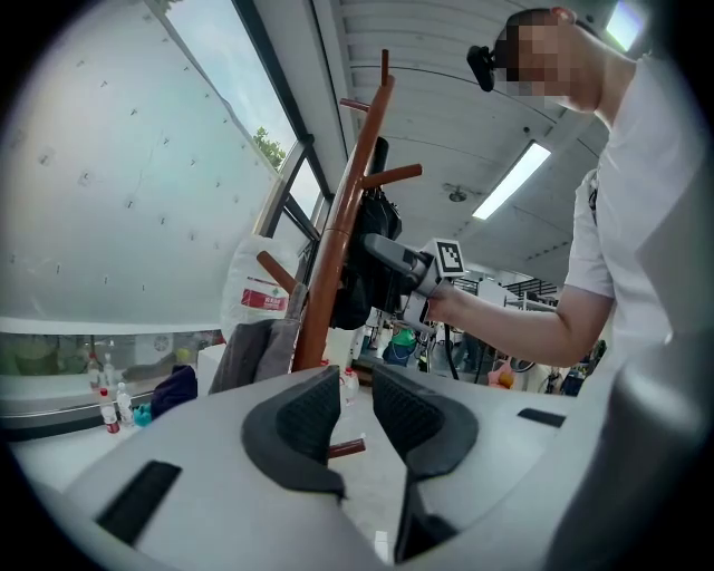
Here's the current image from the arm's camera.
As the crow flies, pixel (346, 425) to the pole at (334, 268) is 69 inches.
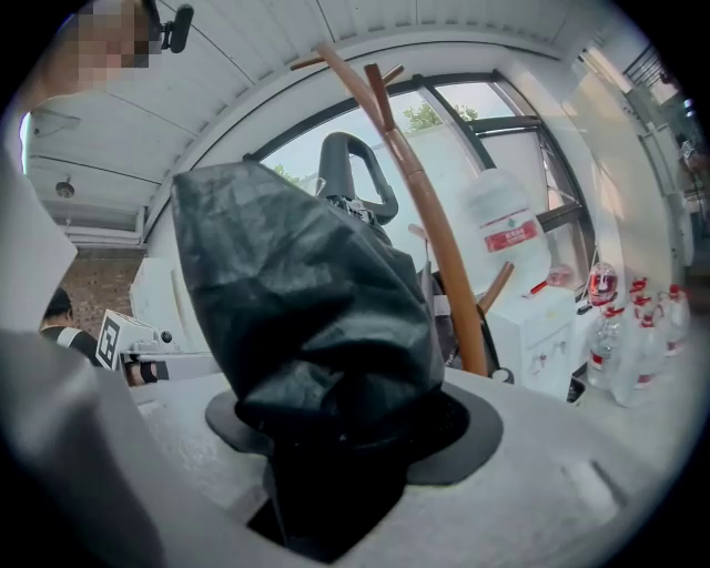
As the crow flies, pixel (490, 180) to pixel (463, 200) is 5 inches.
